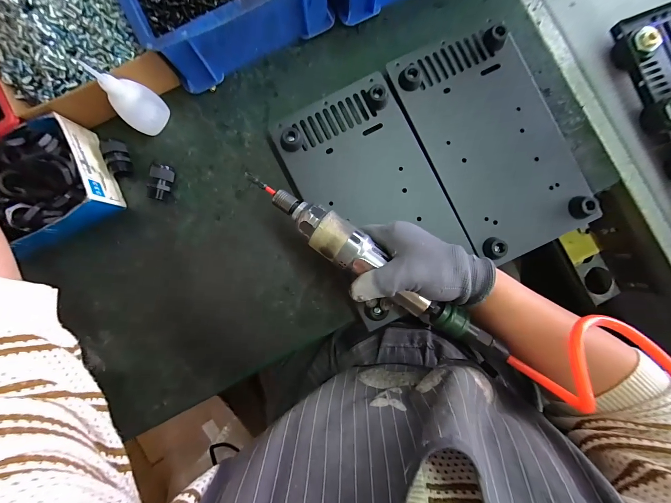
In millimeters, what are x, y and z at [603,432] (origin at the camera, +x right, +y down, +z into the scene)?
(216, 146, 228)

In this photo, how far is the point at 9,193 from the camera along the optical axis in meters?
0.295

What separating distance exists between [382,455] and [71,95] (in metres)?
0.457

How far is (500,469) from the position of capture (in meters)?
0.190

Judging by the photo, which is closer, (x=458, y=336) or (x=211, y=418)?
(x=458, y=336)

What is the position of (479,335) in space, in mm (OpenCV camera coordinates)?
(134, 78, 263)

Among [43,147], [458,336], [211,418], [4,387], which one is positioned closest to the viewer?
[4,387]

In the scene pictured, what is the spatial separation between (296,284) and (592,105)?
42.2 cm

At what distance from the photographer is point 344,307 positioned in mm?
338

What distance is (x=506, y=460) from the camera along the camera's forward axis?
19.5 cm

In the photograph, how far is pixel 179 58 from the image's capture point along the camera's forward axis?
29.3 cm

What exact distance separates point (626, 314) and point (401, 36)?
0.475 m

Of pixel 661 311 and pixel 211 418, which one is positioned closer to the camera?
pixel 661 311

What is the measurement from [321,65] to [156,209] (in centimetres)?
27.0

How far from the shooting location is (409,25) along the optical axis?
339 millimetres

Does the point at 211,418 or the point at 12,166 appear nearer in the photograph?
the point at 12,166

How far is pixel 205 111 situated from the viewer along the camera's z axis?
0.349 m

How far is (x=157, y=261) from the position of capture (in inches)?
13.55

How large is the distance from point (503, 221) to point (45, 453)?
0.416m

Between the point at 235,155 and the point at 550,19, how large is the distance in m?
0.421

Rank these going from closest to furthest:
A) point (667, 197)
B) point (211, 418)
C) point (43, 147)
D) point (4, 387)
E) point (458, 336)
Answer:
1. point (4, 387)
2. point (458, 336)
3. point (43, 147)
4. point (667, 197)
5. point (211, 418)

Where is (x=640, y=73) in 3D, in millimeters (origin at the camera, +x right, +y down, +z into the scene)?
(353, -205, 327)

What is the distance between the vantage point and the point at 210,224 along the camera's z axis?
34.4cm
